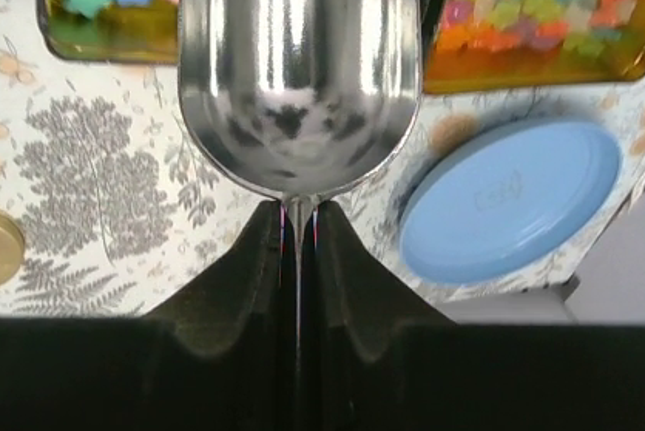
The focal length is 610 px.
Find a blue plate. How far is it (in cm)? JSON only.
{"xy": [520, 189], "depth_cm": 52.3}
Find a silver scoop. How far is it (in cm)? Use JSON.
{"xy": [301, 13], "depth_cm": 13.5}
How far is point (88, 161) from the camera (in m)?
0.379
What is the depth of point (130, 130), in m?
0.372
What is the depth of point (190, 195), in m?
0.425
